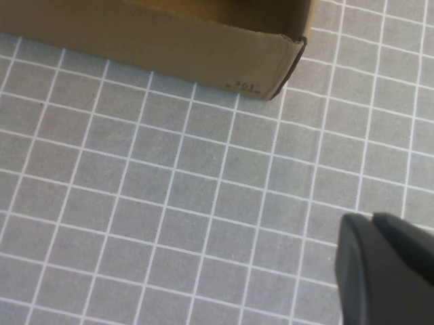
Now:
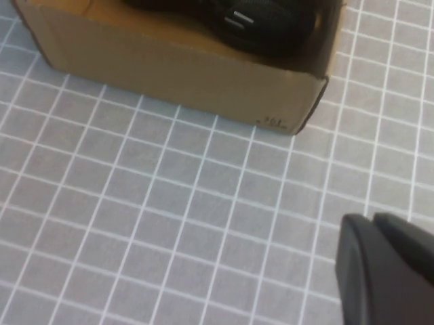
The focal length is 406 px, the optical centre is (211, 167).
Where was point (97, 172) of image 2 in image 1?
[63, 157]
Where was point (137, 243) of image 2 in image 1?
[115, 237]
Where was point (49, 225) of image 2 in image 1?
[13, 223]
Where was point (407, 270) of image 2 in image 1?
on the gripper
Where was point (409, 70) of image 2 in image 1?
[408, 19]
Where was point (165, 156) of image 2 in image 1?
[139, 134]
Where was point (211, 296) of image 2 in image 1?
[197, 290]
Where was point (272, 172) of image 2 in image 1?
[260, 146]
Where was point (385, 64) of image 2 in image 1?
[381, 13]
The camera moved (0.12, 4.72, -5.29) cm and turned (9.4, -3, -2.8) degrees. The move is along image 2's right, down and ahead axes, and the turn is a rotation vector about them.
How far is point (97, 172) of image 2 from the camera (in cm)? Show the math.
Match in image 1: (63, 157)
Lens distortion: small
With the camera's turn undone = (63, 157) rotated by (-9.4, 3, 2.8) degrees = (85, 217)
Parallax in y = 217 - 172 = 45 px
Pixels from centre = 217 - 167 = 50 px
Depth = (focal length · move down - pixels from centre · move ahead) / parallax = (406 · 4.72 - 50 · (-5.29)) / 45 = (1916.32 - (-264.5)) / 45 = 2180.82 / 45 = 48.5 cm
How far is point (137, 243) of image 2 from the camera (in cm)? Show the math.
Match in image 1: (115, 237)
Lens distortion: small
With the camera's turn undone = (115, 237) rotated by (-9.4, 3, 2.8) degrees = (129, 302)
Parallax in y = 302 - 243 = 59 px
Pixels from centre = 302 - 167 = 135 px
Depth = (focal length · move down - pixels from centre · move ahead) / parallax = (406 · 4.72 - 135 · (-5.29)) / 59 = (1916.32 - (-714.15)) / 59 = 2630.47 / 59 = 44.6 cm
